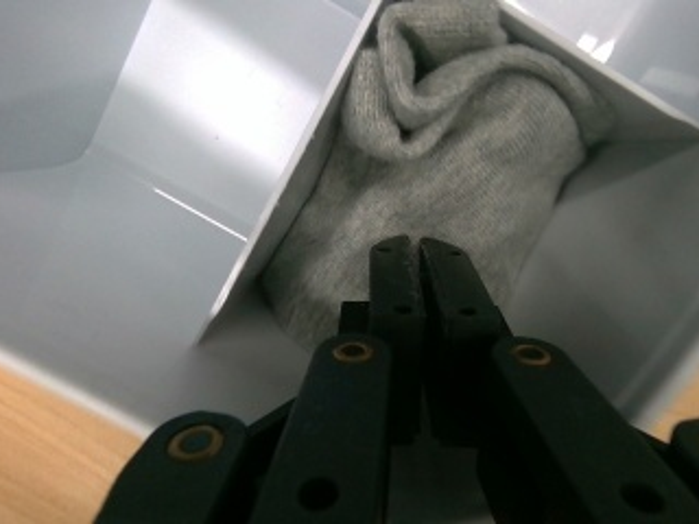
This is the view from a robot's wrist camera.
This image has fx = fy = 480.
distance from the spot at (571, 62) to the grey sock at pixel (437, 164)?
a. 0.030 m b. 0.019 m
a
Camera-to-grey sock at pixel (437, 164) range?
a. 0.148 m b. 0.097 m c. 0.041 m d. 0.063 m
b
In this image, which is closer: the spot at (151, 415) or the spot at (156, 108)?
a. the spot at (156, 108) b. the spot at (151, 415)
b
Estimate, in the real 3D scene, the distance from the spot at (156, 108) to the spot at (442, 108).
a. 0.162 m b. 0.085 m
b
